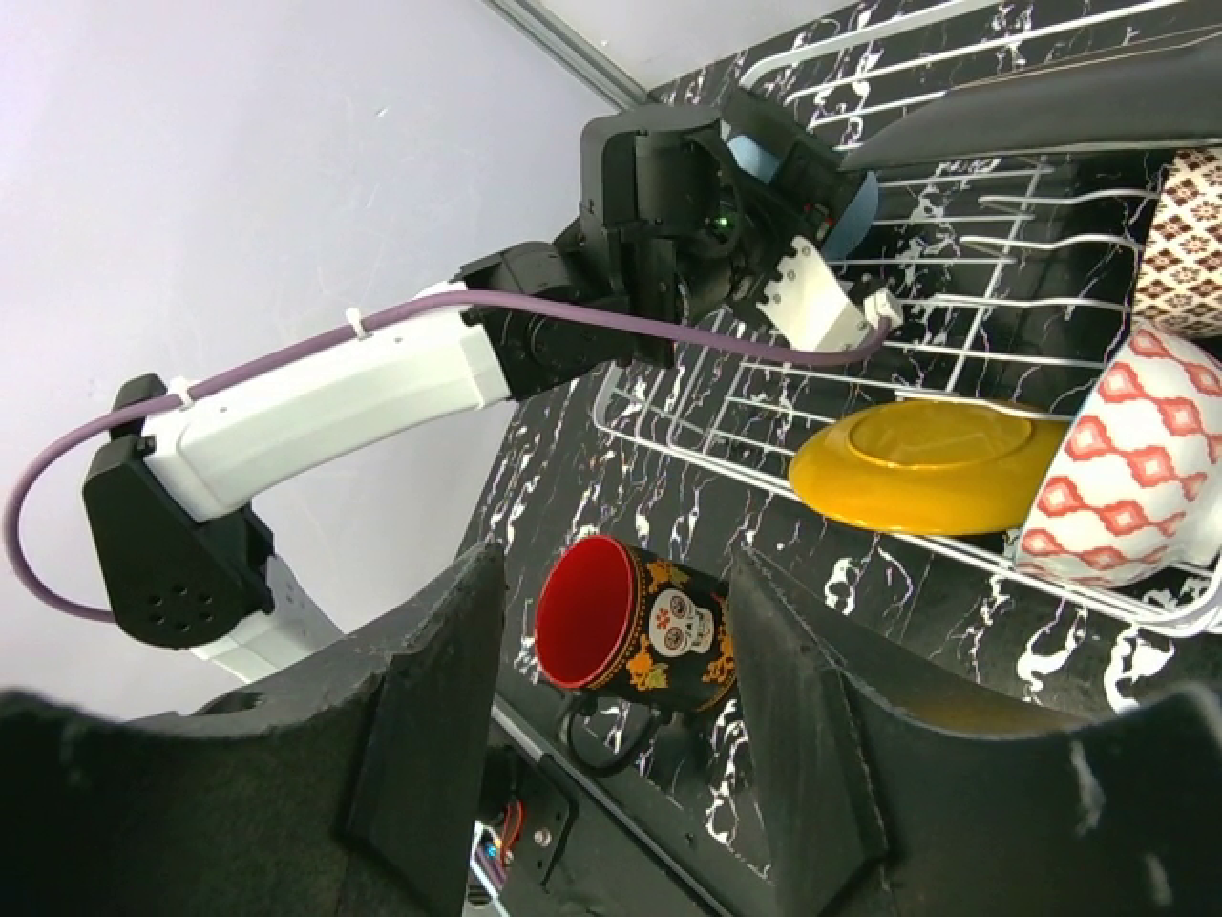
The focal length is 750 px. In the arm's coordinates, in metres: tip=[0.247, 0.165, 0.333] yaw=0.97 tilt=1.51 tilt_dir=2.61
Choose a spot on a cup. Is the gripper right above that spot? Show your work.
Cup: at (631, 621)
Going straight down, the gripper lands at: (1156, 788)
Offset right in the picture ≈ -0.216 m
Offset up in the picture ≈ 0.117 m
Picture right, in the arm's axes = (cos(yaw), sin(yaw)) = (cos(0.97), sin(0.97)) = (0.565, 0.825)
Picture up, in the arm's axes = (-sin(yaw), cos(yaw)) = (-0.825, 0.565)
Move = offset right * picture right + offset up * picture up = -0.216 * (0.565, 0.825) + 0.117 * (-0.825, 0.565) = (-0.219, -0.112) m
New position = tip + move = (0.247, 0.165) + (-0.219, -0.112) = (0.028, 0.053) m
Distance to move = sqrt((-0.219)^2 + (-0.112)^2) = 0.246 m
Lined up (within 0.02 m)? 0.246 >= 0.02, so no
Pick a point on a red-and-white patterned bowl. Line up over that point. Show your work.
Red-and-white patterned bowl: at (1127, 507)
Going straight down, the gripper lands at: (1156, 788)
Offset right in the picture ≈ 0.055 m, ignoring height (the point only appears left of the landing spot because of the viewpoint)
Offset up in the picture ≈ 0.070 m
Picture right, in the arm's axes = (cos(yaw), sin(yaw)) = (cos(0.97), sin(0.97)) = (0.565, 0.825)
Picture up, in the arm's axes = (-sin(yaw), cos(yaw)) = (-0.825, 0.565)
Move = offset right * picture right + offset up * picture up = 0.055 * (0.565, 0.825) + 0.070 * (-0.825, 0.565) = (-0.027, 0.085) m
New position = tip + move = (0.247, 0.165) + (-0.027, 0.085) = (0.220, 0.250) m
Distance to move = sqrt((-0.027)^2 + 0.085^2) = 0.089 m
Lined up before the move (within 0.02 m)? 0.089 >= 0.02, so no
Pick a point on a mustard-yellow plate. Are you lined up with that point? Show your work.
Mustard-yellow plate: at (905, 467)
Going straight down, the gripper lands at: (1156, 788)
Offset right in the picture ≈ -0.023 m
Offset up in the picture ≈ 0.131 m
Picture right, in the arm's axes = (cos(yaw), sin(yaw)) = (cos(0.97), sin(0.97)) = (0.565, 0.825)
Picture up, in the arm's axes = (-sin(yaw), cos(yaw)) = (-0.825, 0.565)
Move = offset right * picture right + offset up * picture up = -0.023 * (0.565, 0.825) + 0.131 * (-0.825, 0.565) = (-0.121, 0.055) m
New position = tip + move = (0.247, 0.165) + (-0.121, 0.055) = (0.126, 0.220) m
Distance to move = sqrt((-0.121)^2 + 0.055^2) = 0.133 m
Lined up (within 0.02 m)? 0.133 >= 0.02, so no
